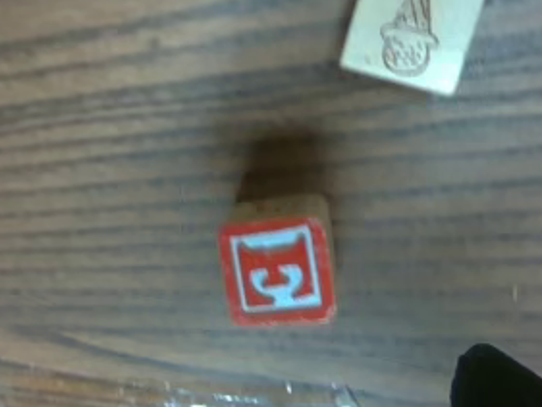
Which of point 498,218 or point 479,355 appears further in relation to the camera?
point 498,218

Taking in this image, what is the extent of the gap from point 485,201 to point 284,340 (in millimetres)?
78

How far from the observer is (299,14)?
7.45 inches

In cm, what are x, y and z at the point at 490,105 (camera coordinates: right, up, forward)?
(6.5, 3.0, 18.8)

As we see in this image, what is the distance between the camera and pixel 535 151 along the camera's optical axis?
19.0 cm

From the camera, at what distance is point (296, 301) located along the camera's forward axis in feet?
0.586

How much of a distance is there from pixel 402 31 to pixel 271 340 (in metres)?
0.111

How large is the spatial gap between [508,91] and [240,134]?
8.2 cm

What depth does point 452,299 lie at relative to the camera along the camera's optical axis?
203 millimetres

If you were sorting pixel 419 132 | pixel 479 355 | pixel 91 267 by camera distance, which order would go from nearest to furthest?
pixel 479 355, pixel 419 132, pixel 91 267

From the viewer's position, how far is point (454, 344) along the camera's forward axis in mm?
206

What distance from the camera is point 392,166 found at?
0.196 m

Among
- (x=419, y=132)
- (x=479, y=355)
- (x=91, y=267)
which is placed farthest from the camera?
(x=91, y=267)

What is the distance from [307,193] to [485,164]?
0.054m

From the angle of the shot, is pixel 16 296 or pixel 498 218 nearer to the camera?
pixel 498 218

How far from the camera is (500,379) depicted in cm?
8.6

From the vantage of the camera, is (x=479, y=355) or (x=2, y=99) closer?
(x=479, y=355)

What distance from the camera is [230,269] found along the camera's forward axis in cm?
17.8

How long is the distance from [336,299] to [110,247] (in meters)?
0.078

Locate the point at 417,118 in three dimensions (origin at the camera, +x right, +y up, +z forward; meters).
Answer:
(0.044, 0.026, 0.192)

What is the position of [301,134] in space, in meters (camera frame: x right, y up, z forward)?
(0.009, 0.022, 0.197)

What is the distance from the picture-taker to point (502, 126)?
189 mm
